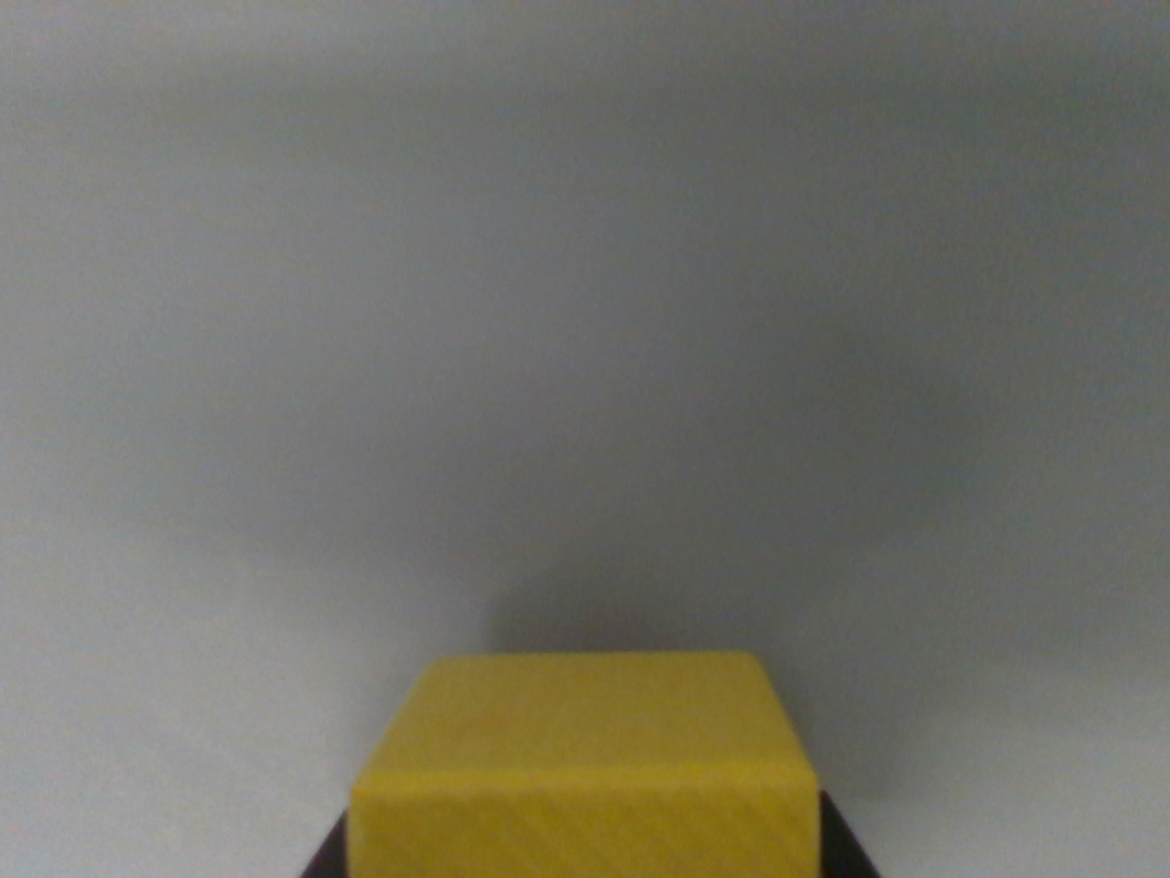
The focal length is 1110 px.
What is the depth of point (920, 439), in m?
0.149
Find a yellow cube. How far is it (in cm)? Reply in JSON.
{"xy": [604, 763], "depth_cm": 10.5}
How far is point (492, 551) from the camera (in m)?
0.153
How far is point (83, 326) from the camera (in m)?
0.152
